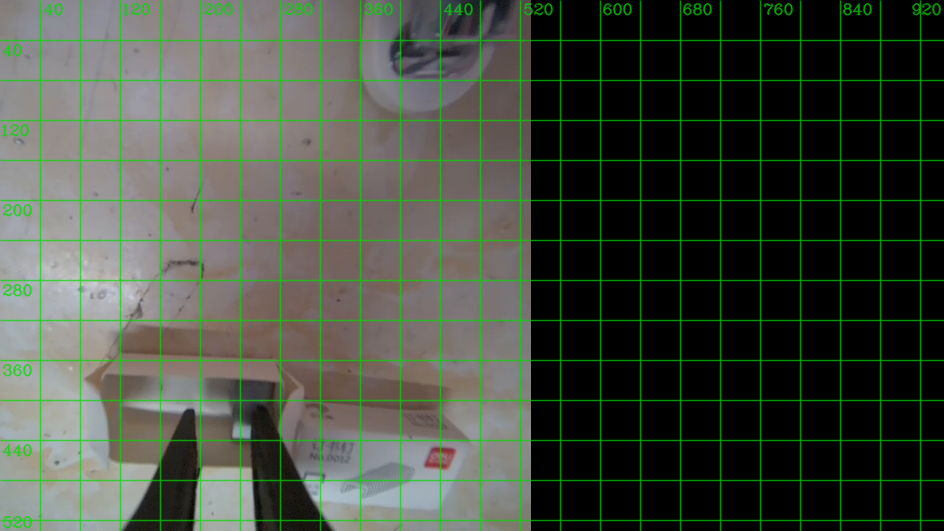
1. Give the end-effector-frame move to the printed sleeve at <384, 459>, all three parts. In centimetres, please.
You'd move 5 cm to the right, 1 cm down and 0 cm back.
